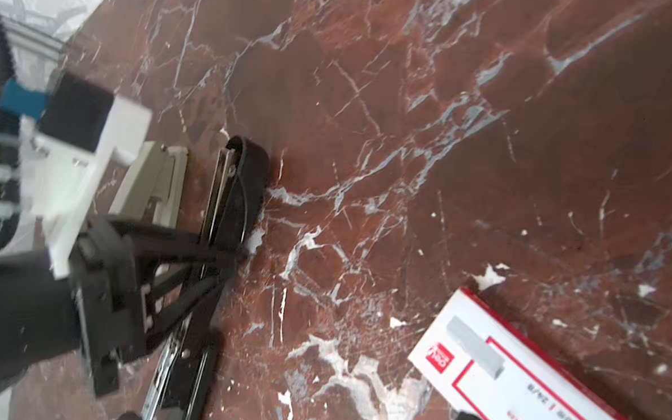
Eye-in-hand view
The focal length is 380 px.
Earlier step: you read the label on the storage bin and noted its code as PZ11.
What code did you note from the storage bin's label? The code noted from the storage bin's label was PZ11.
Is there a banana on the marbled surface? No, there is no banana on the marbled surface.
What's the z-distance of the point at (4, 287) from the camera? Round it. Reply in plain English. Somewhere near 17 cm.
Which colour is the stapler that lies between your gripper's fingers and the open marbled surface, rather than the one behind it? Black
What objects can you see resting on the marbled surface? Black stapler, beige stapler, red and white box
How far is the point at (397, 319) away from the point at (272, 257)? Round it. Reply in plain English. I'd say 10 cm.
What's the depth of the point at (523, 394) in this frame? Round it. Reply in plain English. Looks like 16 cm.
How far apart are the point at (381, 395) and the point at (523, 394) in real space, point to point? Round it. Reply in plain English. About 7 cm apart.
